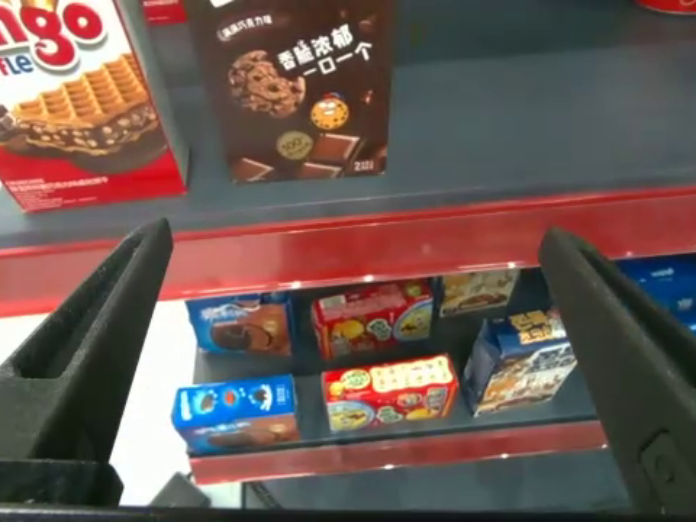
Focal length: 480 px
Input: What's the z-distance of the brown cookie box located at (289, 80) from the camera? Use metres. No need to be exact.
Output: 0.20 m.
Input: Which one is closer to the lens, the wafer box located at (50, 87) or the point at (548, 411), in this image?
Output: The wafer box located at (50, 87).
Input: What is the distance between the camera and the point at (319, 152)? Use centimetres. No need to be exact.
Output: 23 cm.
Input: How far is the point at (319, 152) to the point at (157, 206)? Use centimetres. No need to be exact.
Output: 9 cm.
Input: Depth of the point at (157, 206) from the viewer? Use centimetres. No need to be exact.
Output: 24 cm.
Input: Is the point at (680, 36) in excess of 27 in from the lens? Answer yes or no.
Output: No.
